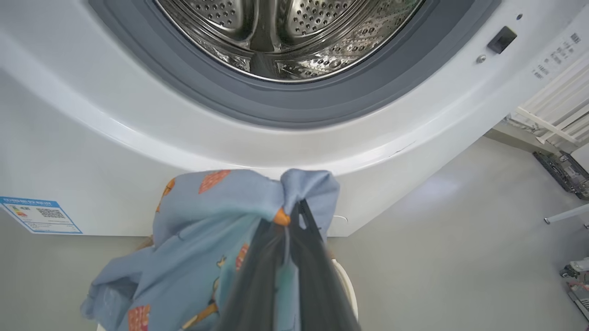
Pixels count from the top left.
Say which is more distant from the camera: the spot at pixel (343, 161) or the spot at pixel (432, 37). the spot at pixel (343, 161)
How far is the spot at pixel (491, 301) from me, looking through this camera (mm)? 564 mm
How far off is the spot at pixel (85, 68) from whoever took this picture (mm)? 176 mm
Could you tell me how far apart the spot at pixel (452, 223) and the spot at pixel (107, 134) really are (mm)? 891 mm
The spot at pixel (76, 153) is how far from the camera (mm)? 226 mm
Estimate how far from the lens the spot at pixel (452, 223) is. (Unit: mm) 721 mm
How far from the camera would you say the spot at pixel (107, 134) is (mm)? 215 mm
